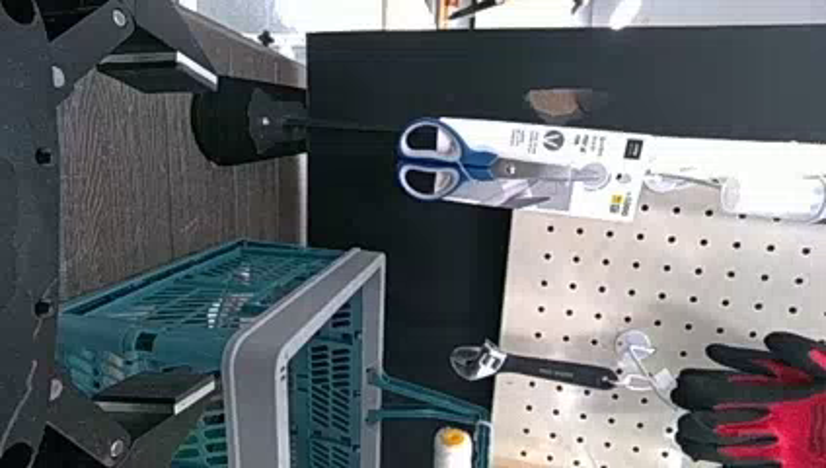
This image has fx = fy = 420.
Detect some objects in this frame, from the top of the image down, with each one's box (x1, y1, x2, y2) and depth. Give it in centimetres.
1. black cylindrical object: [191, 78, 306, 166], 41.1 cm
2. blue handled scissors: [397, 119, 608, 201], 37.2 cm
3. white pegboard: [493, 187, 826, 468], 41.7 cm
4. teal plastic basket: [58, 242, 362, 468], 26.6 cm
5. red black work glove: [672, 333, 826, 468], 32.3 cm

